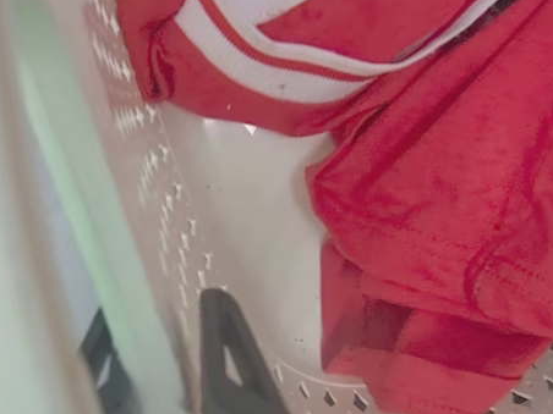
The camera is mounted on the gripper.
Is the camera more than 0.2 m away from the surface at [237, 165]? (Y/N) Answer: Y
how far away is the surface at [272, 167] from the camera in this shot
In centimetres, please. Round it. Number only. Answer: 26
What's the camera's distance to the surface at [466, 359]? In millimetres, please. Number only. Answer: 239
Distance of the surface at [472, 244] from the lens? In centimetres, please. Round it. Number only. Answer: 24
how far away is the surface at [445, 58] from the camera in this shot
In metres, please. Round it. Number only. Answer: 0.25
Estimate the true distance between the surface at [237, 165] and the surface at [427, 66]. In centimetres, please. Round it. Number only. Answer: 8
